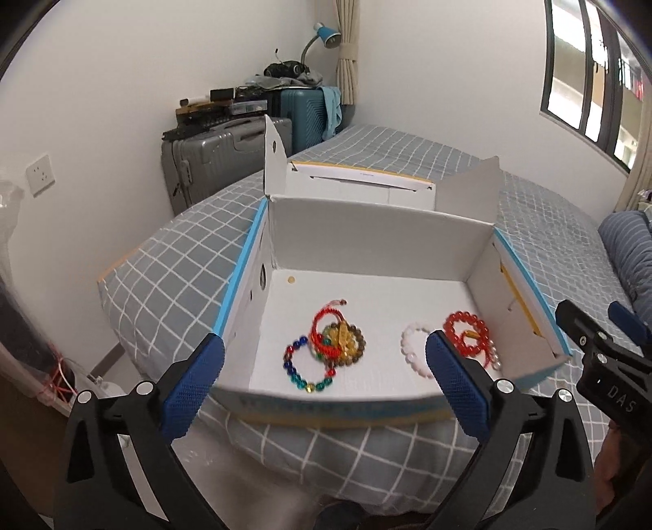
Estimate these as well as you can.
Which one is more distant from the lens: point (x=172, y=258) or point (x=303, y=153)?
point (x=303, y=153)
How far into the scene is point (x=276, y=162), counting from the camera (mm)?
370
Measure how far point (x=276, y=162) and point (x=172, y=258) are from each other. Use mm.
233
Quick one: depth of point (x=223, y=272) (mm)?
355
